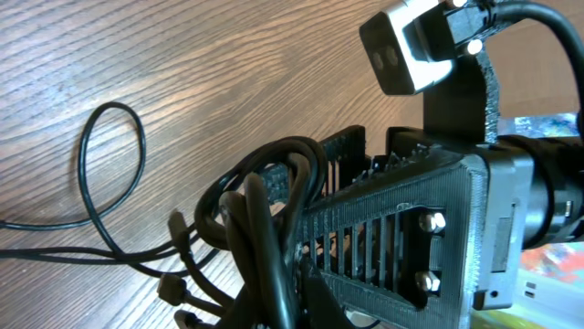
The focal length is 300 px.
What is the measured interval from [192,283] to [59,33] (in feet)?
0.89

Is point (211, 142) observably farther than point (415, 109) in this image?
No

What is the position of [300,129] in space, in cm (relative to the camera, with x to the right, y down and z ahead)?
(1.1, -5.1, 42.6)

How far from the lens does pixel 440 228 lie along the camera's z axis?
0.306 ft

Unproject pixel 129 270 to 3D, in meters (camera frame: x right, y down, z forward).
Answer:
(-0.160, 0.102, 0.287)

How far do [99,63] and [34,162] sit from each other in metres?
0.10

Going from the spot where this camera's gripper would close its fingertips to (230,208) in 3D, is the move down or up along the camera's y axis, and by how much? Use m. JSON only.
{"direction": "up", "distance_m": 0.021}

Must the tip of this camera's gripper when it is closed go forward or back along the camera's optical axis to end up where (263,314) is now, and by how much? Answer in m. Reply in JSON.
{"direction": "back", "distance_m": 0.036}

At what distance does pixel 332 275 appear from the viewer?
10.4cm

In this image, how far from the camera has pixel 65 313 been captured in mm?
255

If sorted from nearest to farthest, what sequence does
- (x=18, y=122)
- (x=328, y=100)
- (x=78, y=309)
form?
(x=18, y=122)
(x=78, y=309)
(x=328, y=100)

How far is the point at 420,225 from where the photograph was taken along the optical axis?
0.320 feet

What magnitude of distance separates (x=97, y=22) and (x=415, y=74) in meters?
0.29

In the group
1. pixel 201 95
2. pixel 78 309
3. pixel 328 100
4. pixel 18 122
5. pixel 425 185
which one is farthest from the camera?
pixel 328 100

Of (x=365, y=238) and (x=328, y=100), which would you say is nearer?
(x=365, y=238)

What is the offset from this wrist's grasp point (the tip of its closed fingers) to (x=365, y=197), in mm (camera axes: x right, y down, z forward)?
(24, -23, 1)

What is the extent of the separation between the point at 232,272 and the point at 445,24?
1.095 feet

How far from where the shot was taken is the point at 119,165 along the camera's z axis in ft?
0.92

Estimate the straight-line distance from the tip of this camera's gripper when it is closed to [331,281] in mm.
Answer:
18

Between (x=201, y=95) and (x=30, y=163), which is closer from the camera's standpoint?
(x=30, y=163)

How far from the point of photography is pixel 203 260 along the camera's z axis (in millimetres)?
326

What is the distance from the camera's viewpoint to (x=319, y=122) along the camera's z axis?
45.1 centimetres

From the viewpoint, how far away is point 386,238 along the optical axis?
0.11 m

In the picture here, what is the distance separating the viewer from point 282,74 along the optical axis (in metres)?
0.40

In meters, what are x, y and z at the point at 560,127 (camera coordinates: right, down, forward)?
(0.585, -0.082, 0.642)

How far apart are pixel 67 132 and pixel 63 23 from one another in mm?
93

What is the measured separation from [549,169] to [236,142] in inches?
11.66
